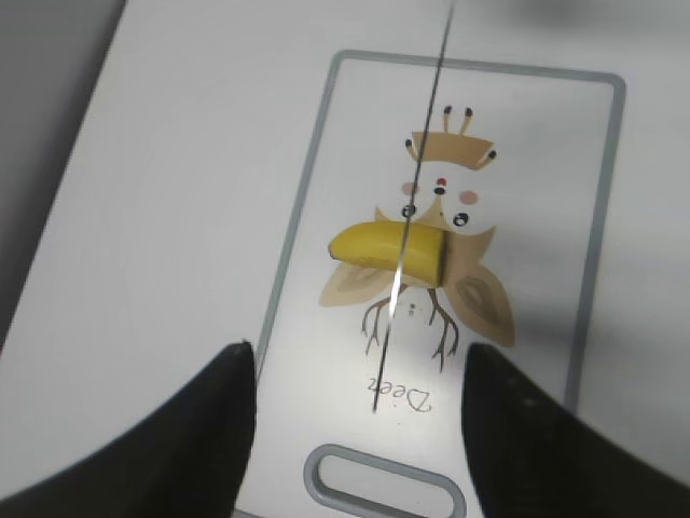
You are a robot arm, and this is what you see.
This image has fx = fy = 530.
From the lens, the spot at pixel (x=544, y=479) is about 7.4 centimeters away.
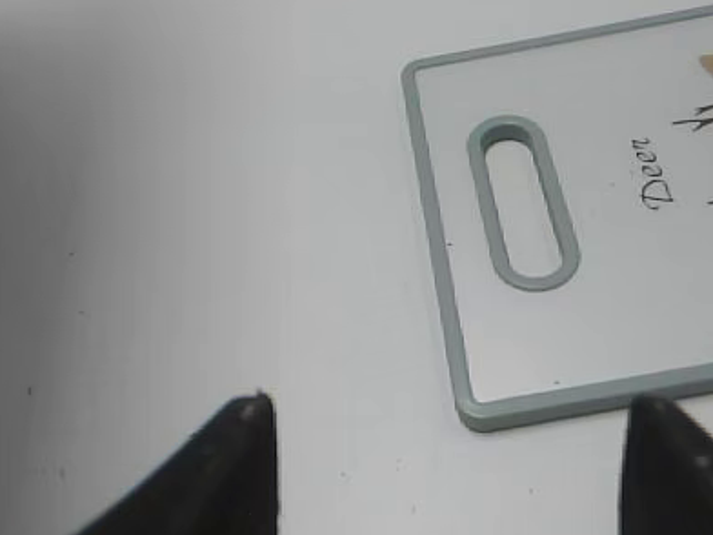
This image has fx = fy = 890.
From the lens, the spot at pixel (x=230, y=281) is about 42.2 centimeters away.
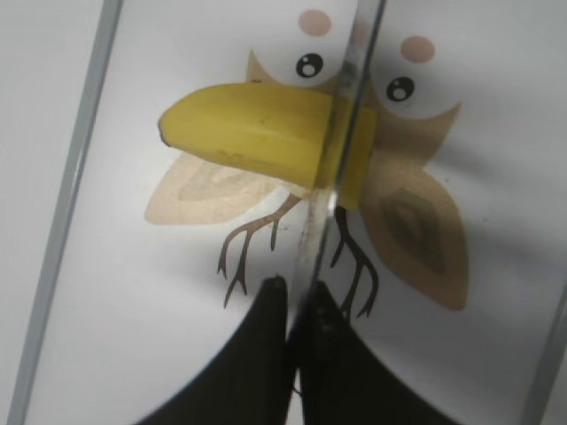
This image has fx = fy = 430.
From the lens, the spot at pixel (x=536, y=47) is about 17.3 centimeters away.
